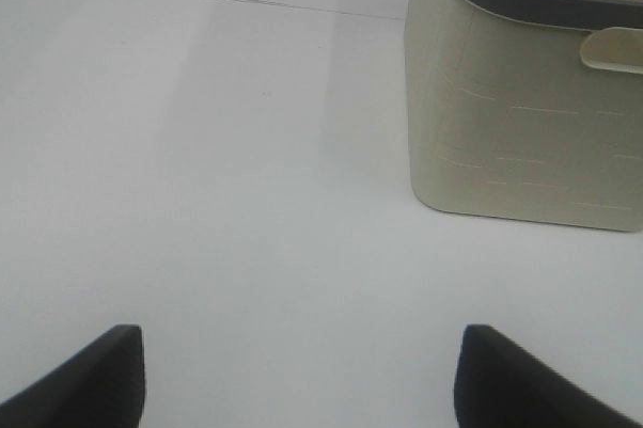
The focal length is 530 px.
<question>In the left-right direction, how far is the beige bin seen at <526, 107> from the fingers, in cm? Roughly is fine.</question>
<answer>16cm right</answer>
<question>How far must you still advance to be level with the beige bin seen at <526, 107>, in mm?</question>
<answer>273mm</answer>
